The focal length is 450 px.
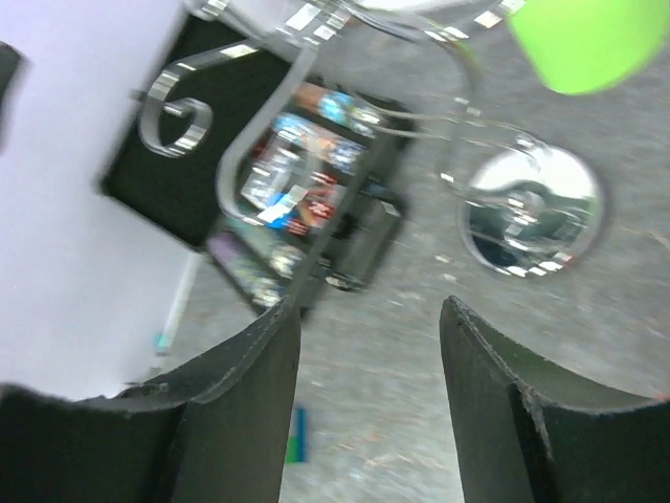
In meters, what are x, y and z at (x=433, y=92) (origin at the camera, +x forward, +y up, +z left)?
(0.582, 0.208, -0.131)

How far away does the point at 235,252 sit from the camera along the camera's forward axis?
0.67 metres

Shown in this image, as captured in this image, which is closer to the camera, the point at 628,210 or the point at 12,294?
the point at 628,210

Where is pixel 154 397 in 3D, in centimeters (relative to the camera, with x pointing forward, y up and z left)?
(7.2, -2.2, 2.7)

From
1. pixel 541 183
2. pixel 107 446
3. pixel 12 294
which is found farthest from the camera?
pixel 12 294

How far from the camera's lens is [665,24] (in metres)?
0.24

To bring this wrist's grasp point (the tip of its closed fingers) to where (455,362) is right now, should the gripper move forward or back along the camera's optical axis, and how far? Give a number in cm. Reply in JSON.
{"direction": "back", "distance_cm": 3.2}

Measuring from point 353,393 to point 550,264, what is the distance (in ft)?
0.88

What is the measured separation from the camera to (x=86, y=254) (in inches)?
31.48

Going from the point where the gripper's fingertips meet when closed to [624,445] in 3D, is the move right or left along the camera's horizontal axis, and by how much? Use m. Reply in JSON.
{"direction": "right", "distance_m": 0.018}

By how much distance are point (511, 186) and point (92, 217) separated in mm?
680

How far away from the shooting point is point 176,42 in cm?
70.8

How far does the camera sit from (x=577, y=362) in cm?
38.6

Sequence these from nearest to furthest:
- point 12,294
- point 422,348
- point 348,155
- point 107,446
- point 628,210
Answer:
point 107,446, point 628,210, point 422,348, point 348,155, point 12,294

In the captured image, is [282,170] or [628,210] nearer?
[628,210]

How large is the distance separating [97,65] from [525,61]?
65.6cm

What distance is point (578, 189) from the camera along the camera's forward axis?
410mm

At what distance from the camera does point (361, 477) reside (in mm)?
500

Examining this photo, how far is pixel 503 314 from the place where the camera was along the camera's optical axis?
1.453 ft

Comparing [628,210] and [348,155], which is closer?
[628,210]

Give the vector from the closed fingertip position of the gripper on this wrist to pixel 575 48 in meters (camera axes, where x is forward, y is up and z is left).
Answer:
(0.092, 0.131, -0.123)

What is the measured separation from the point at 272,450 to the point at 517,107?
0.49 m

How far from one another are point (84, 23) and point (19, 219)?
0.32 meters

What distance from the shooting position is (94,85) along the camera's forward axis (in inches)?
30.00

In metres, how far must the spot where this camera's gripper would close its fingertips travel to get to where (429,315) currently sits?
0.36

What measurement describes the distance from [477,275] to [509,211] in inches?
2.98

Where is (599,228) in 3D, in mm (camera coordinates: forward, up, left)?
(404, 21, -249)
